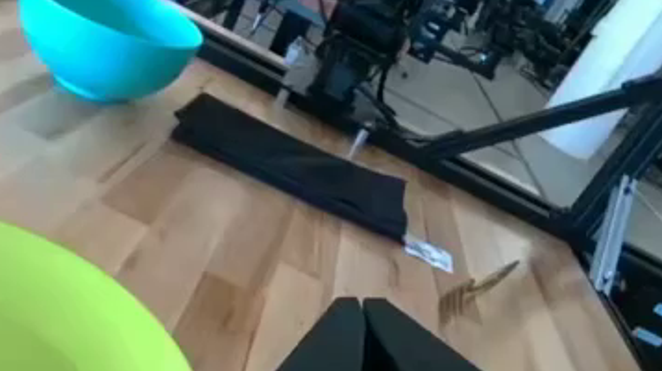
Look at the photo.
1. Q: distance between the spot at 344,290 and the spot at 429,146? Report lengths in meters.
0.371m
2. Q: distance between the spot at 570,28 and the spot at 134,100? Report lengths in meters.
4.117m
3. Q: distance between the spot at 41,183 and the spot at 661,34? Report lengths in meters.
3.966m
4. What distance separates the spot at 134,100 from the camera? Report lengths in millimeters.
554mm
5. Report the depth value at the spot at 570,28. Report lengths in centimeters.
413.2cm
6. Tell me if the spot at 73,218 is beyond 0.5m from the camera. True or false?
False
